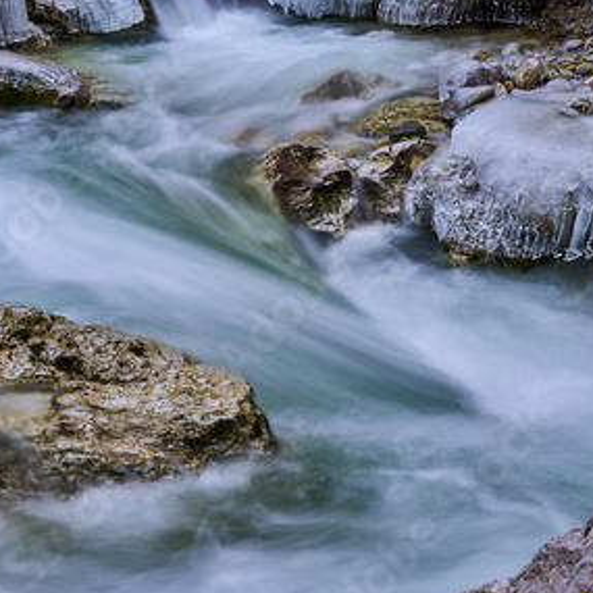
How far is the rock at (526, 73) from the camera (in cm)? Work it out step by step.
Edge pixels: (513, 75), (545, 75)
Real span ≈ 28.9 cm
Span in pixels = 545 − 513 = 32 px
Focal length ≈ 770 px
Distance = focal length × real span / span in pixels = 770 × 28.9 / 32 = 695.4 cm
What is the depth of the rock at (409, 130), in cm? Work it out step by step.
Edge pixels: (387, 135), (426, 129)
Real span ≈ 31.7 cm
Span in pixels = √((426 − 387)² + (135 − 129)²) = 39 px
Distance = focal length × real span / span in pixels = 770 × 31.7 / 39 = 625.9 cm
